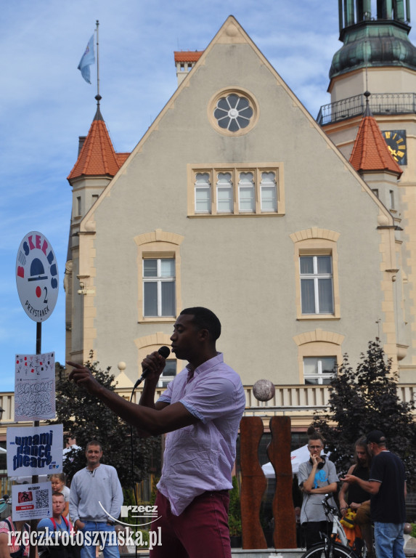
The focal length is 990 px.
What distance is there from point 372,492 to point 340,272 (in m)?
21.1

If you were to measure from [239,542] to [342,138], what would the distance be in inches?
1274

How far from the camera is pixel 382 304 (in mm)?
31219

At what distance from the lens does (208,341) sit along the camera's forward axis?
5.88m

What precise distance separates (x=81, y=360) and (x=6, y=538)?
2213cm

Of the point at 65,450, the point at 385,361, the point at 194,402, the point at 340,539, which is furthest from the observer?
the point at 385,361

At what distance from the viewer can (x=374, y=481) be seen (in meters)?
10.6

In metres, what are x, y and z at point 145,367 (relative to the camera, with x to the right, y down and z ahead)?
(-0.37, 0.52, 5.85)

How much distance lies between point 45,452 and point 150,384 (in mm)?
3366

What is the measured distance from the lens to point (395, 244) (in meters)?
32.6

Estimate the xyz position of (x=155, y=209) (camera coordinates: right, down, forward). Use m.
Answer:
(-1.69, -2.22, 31.58)

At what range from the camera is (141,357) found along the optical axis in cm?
3056

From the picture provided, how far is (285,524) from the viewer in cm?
1603

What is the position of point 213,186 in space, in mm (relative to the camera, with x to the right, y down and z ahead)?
(187, -2977, 31750)

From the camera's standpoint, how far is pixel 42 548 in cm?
971

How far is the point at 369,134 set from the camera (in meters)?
34.9

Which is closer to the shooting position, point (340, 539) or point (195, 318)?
point (195, 318)

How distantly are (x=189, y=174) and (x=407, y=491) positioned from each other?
40.2 ft

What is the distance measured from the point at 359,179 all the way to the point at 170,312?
24.6 ft

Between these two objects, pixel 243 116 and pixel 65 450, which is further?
pixel 243 116

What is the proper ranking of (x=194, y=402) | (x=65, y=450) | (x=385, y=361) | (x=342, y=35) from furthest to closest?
(x=342, y=35) → (x=385, y=361) → (x=65, y=450) → (x=194, y=402)

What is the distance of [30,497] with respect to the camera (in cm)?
891

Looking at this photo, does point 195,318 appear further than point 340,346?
No
